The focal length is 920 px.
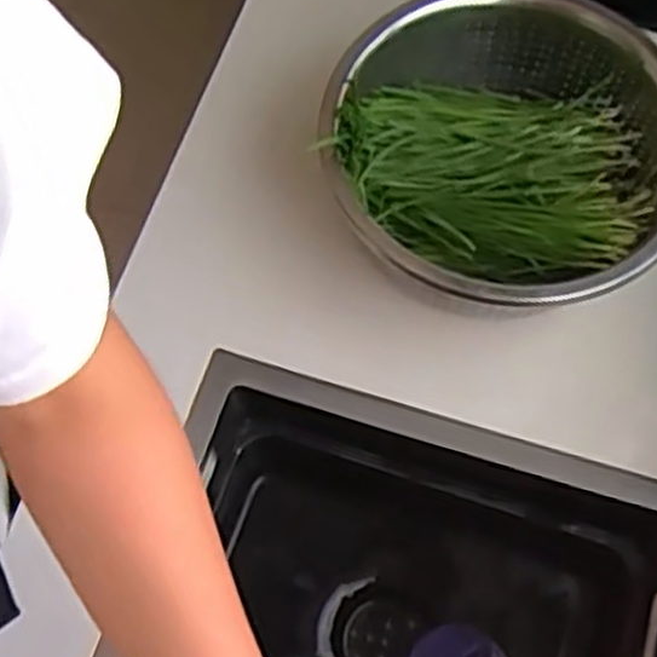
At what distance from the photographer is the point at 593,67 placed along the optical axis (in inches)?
29.97

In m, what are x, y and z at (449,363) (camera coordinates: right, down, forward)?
(0.095, 0.028, 0.729)

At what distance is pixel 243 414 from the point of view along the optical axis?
0.766 metres

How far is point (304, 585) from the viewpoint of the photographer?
78.6 centimetres

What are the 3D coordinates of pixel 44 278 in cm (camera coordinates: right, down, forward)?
(-10.7, -1.8, 34.7)

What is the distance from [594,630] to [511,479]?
0.505 feet

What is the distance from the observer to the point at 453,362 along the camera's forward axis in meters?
0.728

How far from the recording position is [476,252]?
0.714m

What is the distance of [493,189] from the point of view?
733mm

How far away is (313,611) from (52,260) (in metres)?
0.513

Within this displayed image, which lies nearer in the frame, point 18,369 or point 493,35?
point 18,369

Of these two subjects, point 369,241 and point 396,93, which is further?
point 396,93

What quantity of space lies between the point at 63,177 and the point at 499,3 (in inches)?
20.24

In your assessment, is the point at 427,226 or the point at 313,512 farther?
the point at 313,512

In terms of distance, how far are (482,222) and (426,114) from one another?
116 millimetres

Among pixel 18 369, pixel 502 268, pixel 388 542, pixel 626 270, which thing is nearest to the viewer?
pixel 18 369

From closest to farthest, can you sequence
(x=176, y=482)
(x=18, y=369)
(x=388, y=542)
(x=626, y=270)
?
1. (x=18, y=369)
2. (x=176, y=482)
3. (x=626, y=270)
4. (x=388, y=542)

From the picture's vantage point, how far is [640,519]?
0.693 m

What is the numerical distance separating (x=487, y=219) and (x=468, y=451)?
17.7 cm

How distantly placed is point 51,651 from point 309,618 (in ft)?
0.778

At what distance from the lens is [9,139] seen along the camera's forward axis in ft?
1.048

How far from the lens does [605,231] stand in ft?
2.241

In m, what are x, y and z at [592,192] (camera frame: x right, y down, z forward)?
(0.204, -0.104, 0.728)
